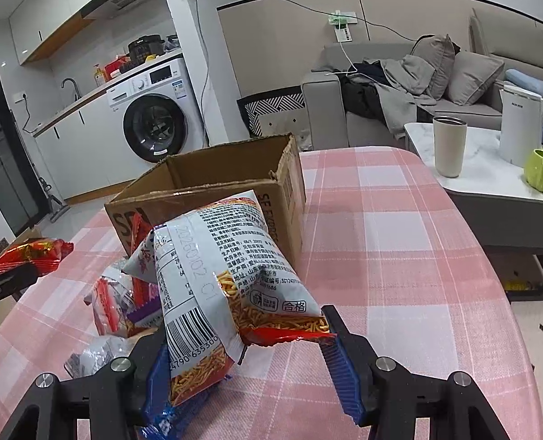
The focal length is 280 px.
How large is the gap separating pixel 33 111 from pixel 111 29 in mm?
1126

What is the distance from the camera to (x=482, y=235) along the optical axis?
19.61 inches

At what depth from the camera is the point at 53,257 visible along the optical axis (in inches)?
6.67

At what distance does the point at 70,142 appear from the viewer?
1.868 m

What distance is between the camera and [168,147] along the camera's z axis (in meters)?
1.661

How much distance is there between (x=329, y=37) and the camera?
1.653 meters

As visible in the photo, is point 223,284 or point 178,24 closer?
point 223,284

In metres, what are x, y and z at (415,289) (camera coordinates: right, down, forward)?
(0.127, 0.058, 0.212)

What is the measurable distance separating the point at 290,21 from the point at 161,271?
7.045ft

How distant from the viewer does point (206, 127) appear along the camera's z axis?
164.3 centimetres

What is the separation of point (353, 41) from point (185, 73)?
1181 millimetres

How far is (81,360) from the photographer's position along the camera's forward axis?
14.5 centimetres

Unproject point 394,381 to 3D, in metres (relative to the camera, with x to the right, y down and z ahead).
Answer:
(0.037, 0.046, 0.064)

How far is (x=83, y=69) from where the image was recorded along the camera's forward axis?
1.929m

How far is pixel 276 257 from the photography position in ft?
0.346

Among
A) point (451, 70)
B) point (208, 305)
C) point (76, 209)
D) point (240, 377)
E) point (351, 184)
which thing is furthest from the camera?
point (76, 209)

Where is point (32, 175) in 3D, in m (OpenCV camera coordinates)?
(-2.300, -0.499, 1.905)

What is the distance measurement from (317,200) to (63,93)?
3.121m

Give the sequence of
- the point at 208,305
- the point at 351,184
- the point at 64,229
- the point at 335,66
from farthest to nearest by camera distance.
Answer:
1. the point at 64,229
2. the point at 335,66
3. the point at 351,184
4. the point at 208,305

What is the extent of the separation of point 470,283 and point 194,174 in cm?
36.4

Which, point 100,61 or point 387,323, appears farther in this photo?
point 100,61

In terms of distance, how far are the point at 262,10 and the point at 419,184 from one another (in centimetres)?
197.9
